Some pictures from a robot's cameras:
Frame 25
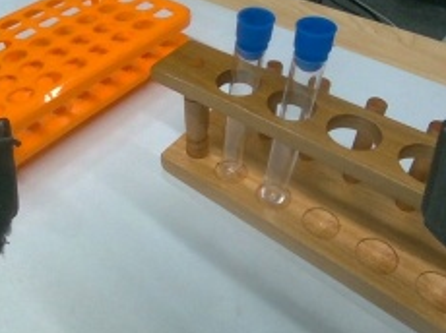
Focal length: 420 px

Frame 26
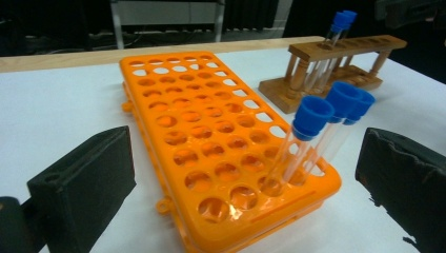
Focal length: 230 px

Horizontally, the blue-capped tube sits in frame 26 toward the right.
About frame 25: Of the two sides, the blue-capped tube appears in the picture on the right.
